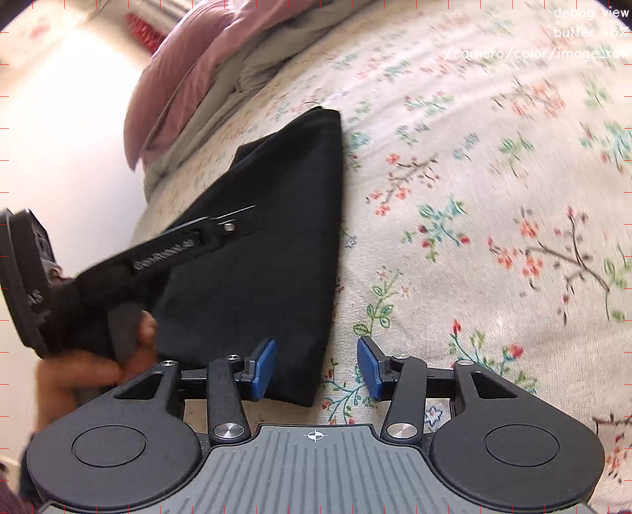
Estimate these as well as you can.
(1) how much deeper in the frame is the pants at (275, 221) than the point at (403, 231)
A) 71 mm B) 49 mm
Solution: B
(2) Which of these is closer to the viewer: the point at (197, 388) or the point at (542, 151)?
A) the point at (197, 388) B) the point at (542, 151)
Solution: A
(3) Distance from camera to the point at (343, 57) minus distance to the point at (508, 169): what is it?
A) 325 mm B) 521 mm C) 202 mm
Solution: C
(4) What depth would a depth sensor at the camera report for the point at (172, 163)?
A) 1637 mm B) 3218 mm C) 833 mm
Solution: C
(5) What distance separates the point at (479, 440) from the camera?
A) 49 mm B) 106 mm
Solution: A
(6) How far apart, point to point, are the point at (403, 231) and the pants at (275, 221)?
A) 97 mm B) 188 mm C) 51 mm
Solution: A
